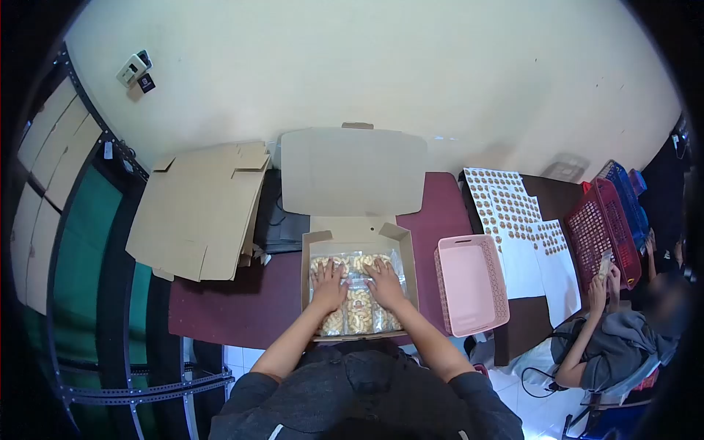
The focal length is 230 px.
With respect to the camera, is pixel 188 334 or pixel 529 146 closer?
pixel 188 334

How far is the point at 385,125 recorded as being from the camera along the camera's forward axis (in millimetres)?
702

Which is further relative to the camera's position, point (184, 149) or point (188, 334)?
point (184, 149)

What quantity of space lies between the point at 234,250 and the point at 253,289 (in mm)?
250

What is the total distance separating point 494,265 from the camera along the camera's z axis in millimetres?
680

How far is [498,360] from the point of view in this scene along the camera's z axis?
1.897 ft

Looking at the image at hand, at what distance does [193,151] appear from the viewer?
62.6 cm

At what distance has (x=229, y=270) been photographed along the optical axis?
45.5 cm

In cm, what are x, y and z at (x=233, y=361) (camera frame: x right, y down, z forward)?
(-81.3, 91.2, 111.5)

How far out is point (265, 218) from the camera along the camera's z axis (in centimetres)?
75.3

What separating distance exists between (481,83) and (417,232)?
652 millimetres

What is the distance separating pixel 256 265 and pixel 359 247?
14.23 inches

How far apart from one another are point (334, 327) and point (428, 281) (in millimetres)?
362

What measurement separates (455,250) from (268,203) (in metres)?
0.671

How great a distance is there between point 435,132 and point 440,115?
0.069 meters

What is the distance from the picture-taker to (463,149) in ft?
2.440

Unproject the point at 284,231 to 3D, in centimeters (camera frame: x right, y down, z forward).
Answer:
(-23.6, 2.7, 72.3)

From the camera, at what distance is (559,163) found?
2.840ft

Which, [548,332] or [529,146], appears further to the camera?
[529,146]

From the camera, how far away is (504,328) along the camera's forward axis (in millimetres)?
576

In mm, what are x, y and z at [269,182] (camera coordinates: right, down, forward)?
(-340, -163, 832)
